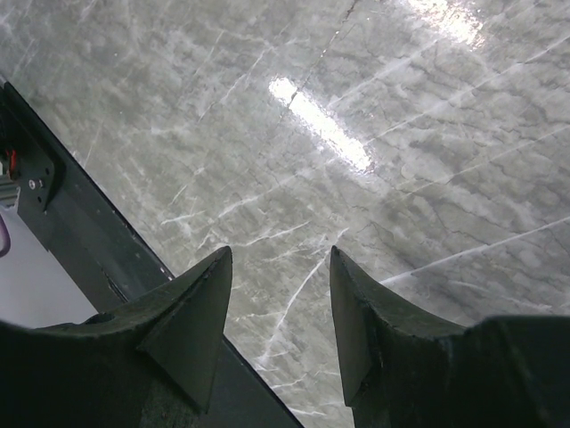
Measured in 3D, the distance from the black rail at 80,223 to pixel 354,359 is 13.6 inches.
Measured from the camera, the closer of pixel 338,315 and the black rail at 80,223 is pixel 338,315.
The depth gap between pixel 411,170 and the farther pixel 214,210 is 2.9 inches.
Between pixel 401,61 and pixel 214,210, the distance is 6.3 inches.
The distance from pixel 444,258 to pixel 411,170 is 2.0 inches.
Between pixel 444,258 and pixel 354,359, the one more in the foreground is pixel 354,359.
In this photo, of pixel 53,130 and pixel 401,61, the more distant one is pixel 53,130.
